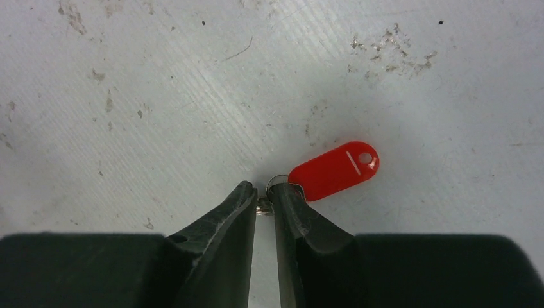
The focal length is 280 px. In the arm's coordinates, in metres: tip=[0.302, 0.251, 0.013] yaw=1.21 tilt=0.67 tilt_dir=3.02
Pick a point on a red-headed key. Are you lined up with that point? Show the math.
Red-headed key: at (346, 166)
Going straight down, the gripper lands at: (266, 183)
Error right in the image ≈ 0.042 m
Error up in the image ≈ 0.014 m
Image right, in the arm's axes = (cos(yaw), sin(yaw)) = (cos(1.21), sin(1.21)) = (0.353, 0.936)
Image up, in the arm's axes = (-sin(yaw), cos(yaw)) = (-0.936, 0.353)
Move = error right * image right + error up * image up = 0.042 * (0.353, 0.936) + 0.014 * (-0.936, 0.353) = (0.002, 0.044) m
New position = tip + move = (0.302, 0.251) + (0.002, 0.044) = (0.304, 0.295) m
Distance to move = sqrt(0.002^2 + 0.044^2) = 0.044 m
Lined up (within 0.02 m)? 0.044 >= 0.02, so no
